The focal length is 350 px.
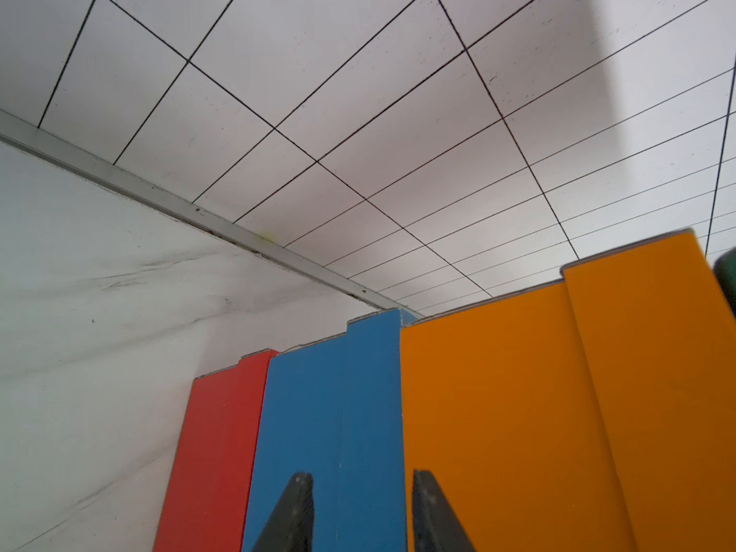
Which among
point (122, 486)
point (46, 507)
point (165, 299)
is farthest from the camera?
point (165, 299)

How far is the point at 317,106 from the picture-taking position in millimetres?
299

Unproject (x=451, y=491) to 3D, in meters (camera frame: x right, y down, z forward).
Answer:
(0.034, 0.085, 0.146)

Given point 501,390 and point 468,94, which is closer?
point 501,390

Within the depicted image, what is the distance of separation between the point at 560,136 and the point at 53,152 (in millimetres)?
458

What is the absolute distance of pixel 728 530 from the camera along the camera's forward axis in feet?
0.319

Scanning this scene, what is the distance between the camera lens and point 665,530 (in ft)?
0.341

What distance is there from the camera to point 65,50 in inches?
9.46

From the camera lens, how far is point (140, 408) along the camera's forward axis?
280mm

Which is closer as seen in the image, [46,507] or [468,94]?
[46,507]

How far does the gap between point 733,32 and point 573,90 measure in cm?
10.1

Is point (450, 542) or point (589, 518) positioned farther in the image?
point (589, 518)

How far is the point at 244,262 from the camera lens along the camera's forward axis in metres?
0.412

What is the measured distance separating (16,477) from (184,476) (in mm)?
104

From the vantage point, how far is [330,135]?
32.8 centimetres

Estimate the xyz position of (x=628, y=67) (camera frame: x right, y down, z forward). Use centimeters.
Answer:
(20.4, -15.3, 29.1)

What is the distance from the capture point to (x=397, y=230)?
470 mm

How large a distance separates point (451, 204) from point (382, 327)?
0.874ft

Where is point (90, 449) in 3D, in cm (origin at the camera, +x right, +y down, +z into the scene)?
(-20.7, 12.1, 24.5)

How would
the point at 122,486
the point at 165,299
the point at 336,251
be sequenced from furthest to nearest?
the point at 336,251, the point at 165,299, the point at 122,486

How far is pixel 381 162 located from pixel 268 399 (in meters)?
0.238

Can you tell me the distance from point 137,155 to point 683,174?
568mm

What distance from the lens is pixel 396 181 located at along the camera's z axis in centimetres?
38.6
